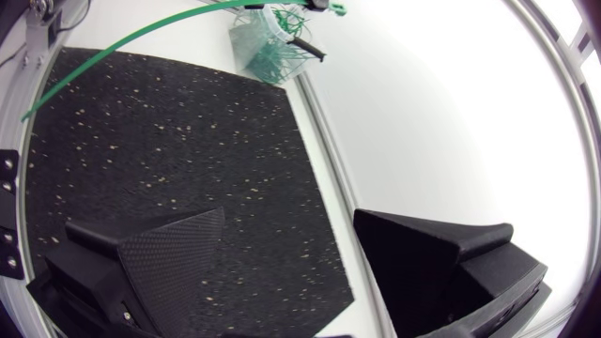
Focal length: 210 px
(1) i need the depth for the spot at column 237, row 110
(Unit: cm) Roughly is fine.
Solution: approximately 43 cm
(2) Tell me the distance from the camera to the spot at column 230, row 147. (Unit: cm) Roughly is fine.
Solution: approximately 38 cm
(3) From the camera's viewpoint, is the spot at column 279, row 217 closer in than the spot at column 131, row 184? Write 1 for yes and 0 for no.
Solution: 0
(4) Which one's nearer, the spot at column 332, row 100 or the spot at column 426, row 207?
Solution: the spot at column 426, row 207
